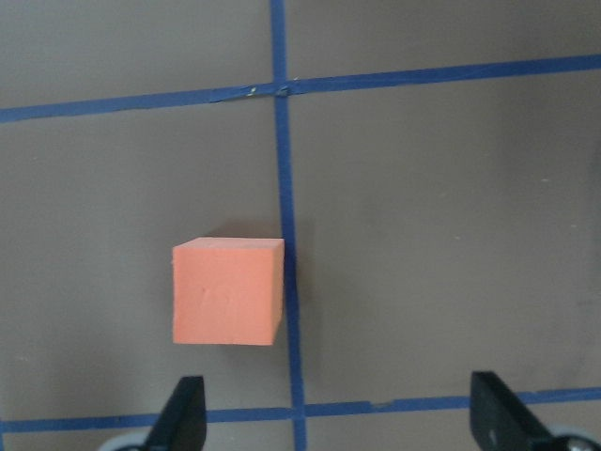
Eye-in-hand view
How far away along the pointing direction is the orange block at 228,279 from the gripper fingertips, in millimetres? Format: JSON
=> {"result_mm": 102}
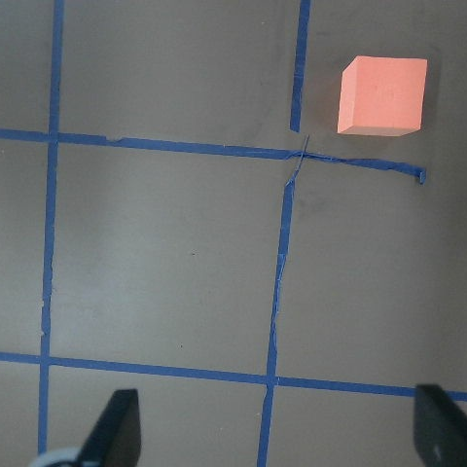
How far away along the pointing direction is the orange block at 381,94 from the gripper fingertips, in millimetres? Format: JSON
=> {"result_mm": 250}
